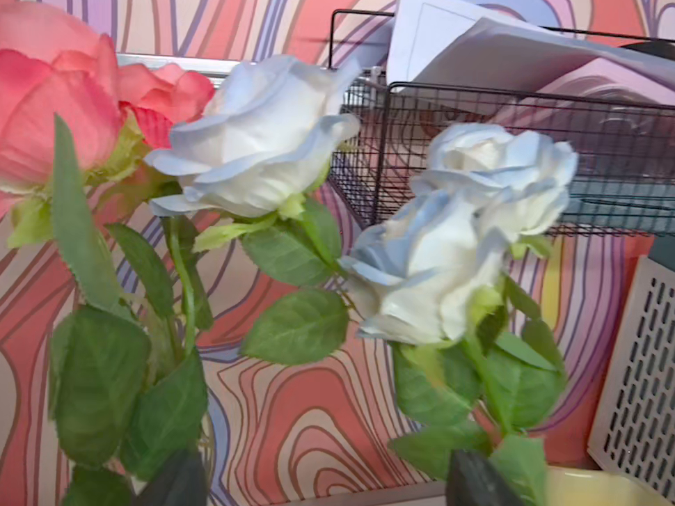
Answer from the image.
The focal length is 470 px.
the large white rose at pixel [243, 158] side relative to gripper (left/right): Left
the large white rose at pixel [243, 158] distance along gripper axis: 0.09 m
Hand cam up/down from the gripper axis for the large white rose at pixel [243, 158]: Up
